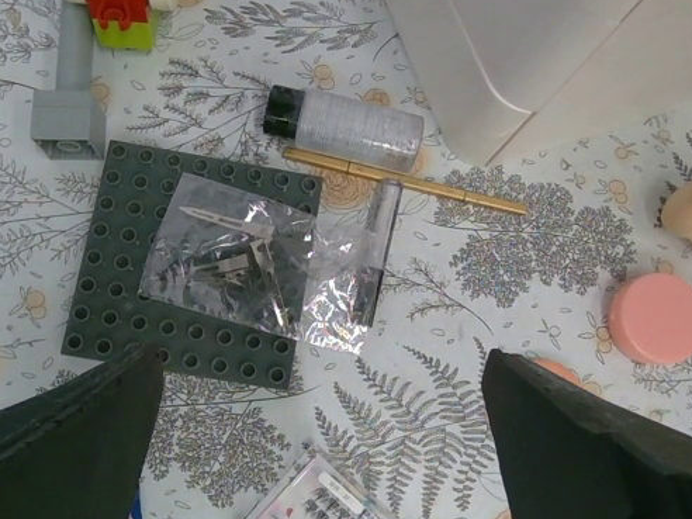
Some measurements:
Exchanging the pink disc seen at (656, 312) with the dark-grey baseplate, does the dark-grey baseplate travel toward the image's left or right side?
right
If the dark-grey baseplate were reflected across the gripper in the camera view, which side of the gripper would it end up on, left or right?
right
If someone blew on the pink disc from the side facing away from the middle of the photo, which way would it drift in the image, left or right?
left
